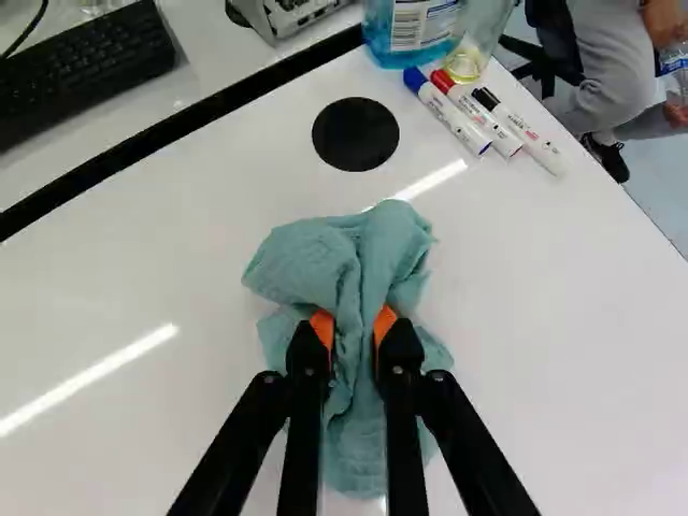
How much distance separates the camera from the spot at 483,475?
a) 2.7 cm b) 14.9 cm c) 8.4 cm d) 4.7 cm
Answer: c
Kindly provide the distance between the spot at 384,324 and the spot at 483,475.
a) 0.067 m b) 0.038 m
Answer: a
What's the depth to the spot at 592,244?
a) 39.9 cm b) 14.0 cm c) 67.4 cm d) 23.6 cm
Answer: d
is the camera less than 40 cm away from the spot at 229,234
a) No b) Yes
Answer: b
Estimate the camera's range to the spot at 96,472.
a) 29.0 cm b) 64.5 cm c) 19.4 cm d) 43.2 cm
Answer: c
